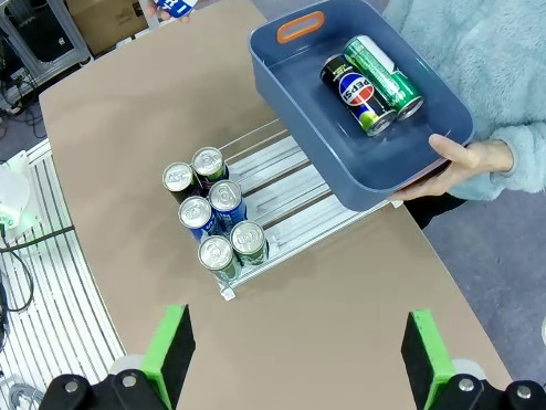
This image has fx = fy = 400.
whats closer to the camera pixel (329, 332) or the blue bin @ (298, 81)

the blue bin @ (298, 81)

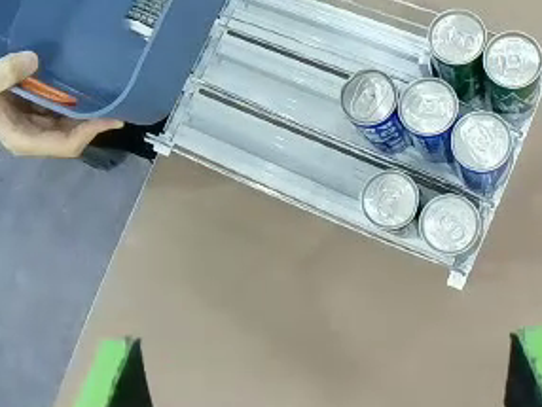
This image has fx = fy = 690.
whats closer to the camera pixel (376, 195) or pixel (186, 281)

pixel (376, 195)

